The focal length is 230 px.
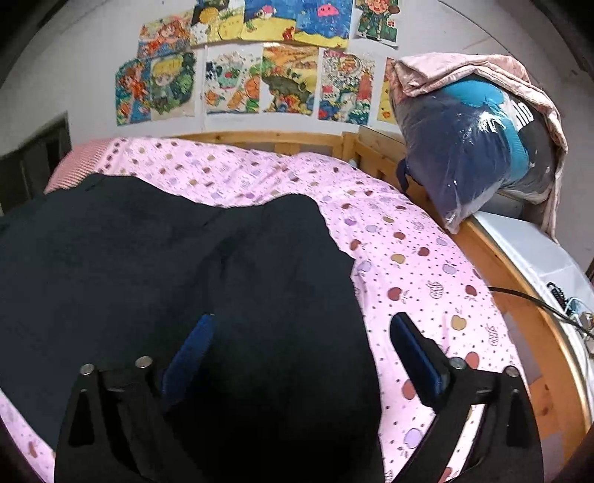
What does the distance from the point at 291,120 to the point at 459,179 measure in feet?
2.80

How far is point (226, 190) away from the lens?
1.511 feet

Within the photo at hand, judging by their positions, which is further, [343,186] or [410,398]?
[343,186]

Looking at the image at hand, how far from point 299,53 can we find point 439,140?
0.82 meters

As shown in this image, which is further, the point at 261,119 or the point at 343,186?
the point at 261,119

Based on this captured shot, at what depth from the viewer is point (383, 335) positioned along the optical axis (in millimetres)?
203

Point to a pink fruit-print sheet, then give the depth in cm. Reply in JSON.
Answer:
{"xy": [408, 260], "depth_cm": 27.8}

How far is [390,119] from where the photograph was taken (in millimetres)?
956

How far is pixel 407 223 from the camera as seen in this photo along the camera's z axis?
1.126 feet

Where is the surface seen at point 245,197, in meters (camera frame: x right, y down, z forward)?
(-0.107, -0.107, 0.445)

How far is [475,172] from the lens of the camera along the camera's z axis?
298 mm

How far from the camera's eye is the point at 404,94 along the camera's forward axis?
389mm

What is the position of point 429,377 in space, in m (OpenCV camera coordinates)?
(0.048, 0.046, 0.064)

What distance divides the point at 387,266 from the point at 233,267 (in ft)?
0.62

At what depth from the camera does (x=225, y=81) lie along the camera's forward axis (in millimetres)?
788

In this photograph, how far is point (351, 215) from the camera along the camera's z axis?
0.38 meters

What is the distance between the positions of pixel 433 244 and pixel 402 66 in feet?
1.48

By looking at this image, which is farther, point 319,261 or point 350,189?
point 350,189
